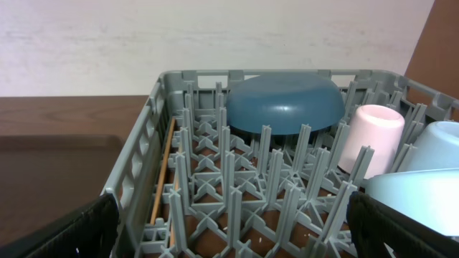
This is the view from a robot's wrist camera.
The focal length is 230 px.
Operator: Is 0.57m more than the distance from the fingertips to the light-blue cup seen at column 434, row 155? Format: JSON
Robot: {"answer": true}
